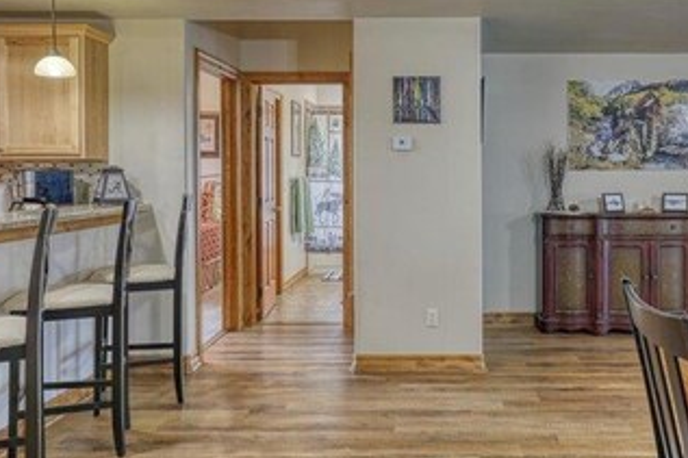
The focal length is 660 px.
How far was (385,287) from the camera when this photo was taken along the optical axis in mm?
4307

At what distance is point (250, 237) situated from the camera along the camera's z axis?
18.7 feet

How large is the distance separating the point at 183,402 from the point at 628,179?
380 cm

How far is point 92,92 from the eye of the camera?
4.40 meters

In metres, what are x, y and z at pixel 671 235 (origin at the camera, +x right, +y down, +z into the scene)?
(2.55, 0.06, 4.80)

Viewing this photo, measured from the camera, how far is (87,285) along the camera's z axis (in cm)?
345

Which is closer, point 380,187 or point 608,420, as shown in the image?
point 608,420

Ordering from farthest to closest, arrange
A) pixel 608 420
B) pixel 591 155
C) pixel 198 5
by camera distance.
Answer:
pixel 591 155
pixel 198 5
pixel 608 420

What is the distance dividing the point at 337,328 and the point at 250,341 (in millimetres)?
706

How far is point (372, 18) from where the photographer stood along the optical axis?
13.6 feet

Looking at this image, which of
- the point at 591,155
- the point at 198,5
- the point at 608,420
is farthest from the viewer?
the point at 591,155

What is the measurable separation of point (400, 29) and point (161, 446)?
8.81 ft

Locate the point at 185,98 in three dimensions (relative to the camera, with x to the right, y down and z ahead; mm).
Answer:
(-1011, -873, 4525)

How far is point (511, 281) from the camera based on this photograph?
5485mm

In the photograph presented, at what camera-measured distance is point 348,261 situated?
5358mm

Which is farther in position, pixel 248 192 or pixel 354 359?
pixel 248 192

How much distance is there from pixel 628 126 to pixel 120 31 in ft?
13.0

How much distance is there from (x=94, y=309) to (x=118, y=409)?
0.46 m

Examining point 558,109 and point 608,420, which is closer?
point 608,420

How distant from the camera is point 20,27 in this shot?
14.1 feet

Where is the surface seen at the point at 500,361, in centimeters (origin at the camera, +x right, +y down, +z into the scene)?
(107, 89, 442)

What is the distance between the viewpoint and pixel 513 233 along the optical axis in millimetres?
5482

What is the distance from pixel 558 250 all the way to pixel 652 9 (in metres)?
1.99
